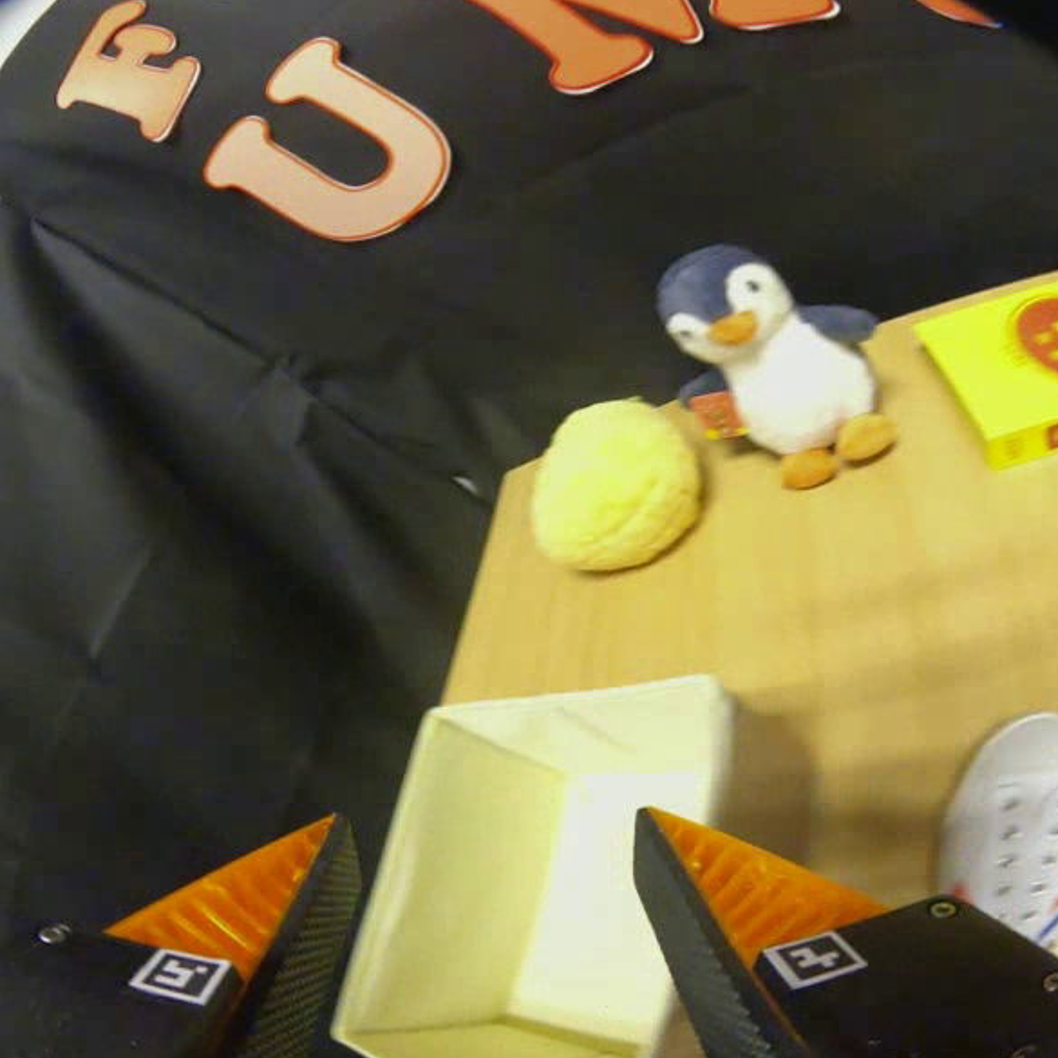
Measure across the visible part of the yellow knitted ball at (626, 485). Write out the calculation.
True span: about 14.4 cm
Edges: (536, 485), (700, 485)
Span in pixels = 700 - 536 = 164 px
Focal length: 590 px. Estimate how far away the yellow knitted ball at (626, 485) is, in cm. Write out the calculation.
Depth = focal length * true span / span in pixels = 590 * 14.4 / 164 = 51.8 cm
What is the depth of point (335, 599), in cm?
98.3
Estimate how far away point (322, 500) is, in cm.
96.4
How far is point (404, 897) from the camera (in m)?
0.294
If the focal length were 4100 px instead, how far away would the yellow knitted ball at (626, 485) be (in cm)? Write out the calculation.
Depth = focal length * true span / span in pixels = 4100 * 14.4 / 164 = 360.0 cm
